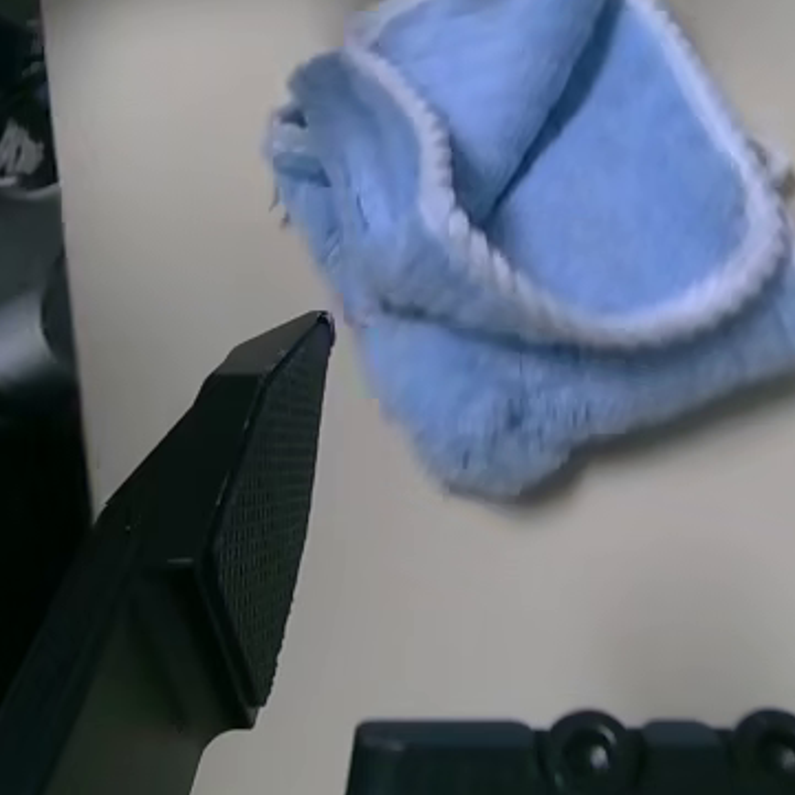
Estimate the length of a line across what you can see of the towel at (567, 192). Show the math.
True size: about 13.2 cm
Endpoints: (339, 303), (729, 114)
Size in the image = sqrt((729 - 339)^2 + (303 - 114)^2) = 433 px
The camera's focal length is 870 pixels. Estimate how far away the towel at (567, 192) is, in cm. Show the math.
Distance from the camera = focal length * true size / size in the image = 870 * 13.2 / 433 = 26.5 cm
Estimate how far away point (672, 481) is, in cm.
23.9
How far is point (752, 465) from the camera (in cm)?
23.8
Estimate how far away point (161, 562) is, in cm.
7.9
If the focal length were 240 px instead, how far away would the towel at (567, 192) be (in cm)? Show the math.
Distance from the camera = focal length * true size / size in the image = 240 * 13.2 / 433 = 7.3 cm
